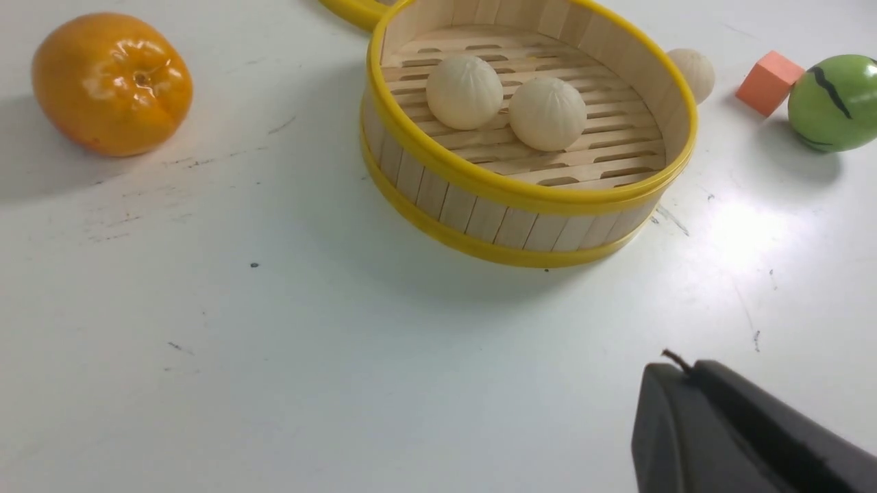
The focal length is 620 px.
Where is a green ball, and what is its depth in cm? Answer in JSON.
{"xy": [832, 98], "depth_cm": 47.6}
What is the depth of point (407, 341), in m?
0.345
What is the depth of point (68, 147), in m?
0.377
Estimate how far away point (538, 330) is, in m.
0.368
